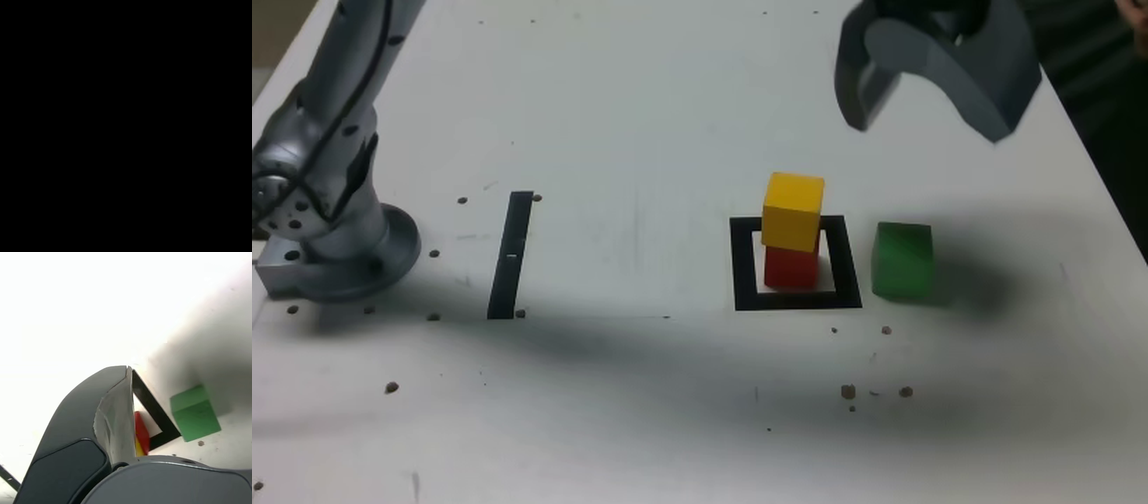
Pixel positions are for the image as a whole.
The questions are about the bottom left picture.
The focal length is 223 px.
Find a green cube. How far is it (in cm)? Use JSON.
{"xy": [194, 412], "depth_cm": 22.3}
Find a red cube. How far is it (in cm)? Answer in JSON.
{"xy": [142, 429], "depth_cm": 27.2}
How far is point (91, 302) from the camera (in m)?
0.232
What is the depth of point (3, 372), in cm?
28.0
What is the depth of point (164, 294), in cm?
22.1
